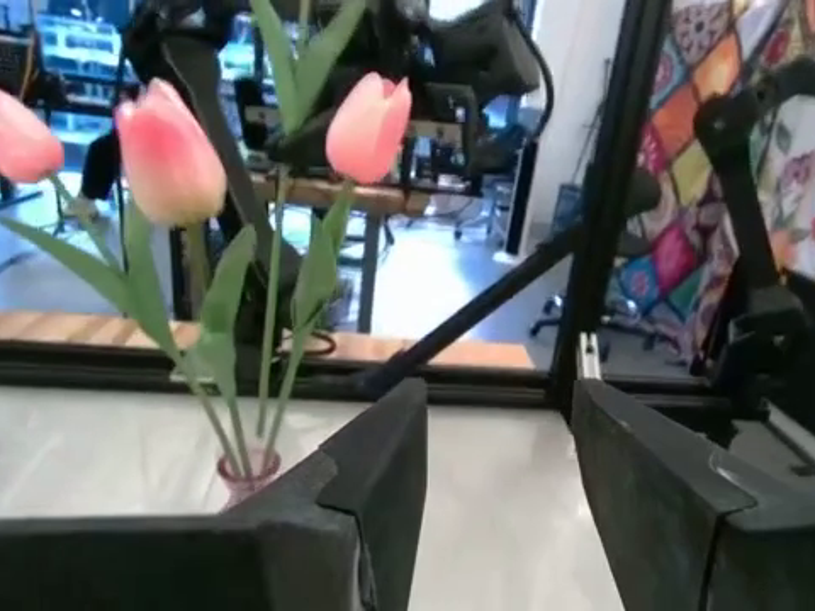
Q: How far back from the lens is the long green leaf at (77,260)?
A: 10.6in.
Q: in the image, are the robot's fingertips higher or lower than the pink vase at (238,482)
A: In the image, the robot's fingertips appear higher than the pink vase at (238,482).
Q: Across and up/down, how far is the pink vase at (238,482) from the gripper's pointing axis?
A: Move the gripper 5.4in left and 6.1in down.
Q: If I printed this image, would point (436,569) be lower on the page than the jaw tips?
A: Yes.
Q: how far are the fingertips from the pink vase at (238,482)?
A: Around 10.7in to the pink vase at (238,482).
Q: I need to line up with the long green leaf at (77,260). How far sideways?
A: About 7.7in left, I think.
